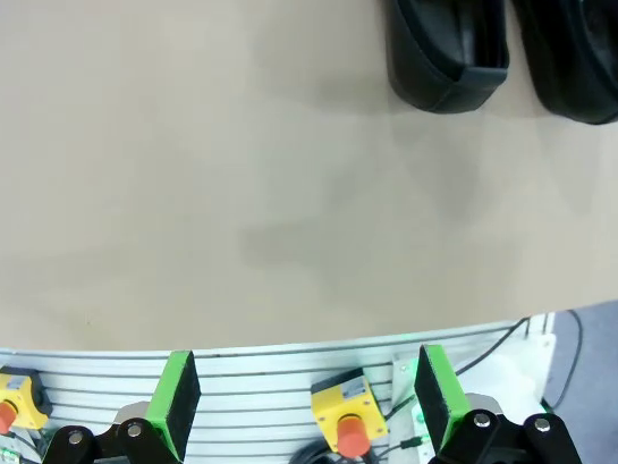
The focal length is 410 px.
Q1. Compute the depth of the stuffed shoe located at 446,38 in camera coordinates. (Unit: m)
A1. 0.236

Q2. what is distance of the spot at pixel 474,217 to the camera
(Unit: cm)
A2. 31.4

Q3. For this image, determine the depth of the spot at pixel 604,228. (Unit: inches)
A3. 12.7

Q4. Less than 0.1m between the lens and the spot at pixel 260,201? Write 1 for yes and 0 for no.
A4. 0

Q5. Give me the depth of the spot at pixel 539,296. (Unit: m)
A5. 0.338

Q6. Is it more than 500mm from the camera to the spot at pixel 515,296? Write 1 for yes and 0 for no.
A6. 0

